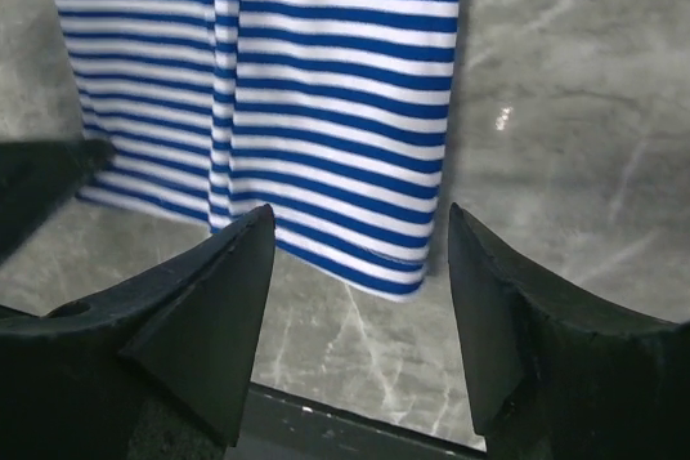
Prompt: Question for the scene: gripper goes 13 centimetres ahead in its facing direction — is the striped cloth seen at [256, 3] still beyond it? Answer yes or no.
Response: no

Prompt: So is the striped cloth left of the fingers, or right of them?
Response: left

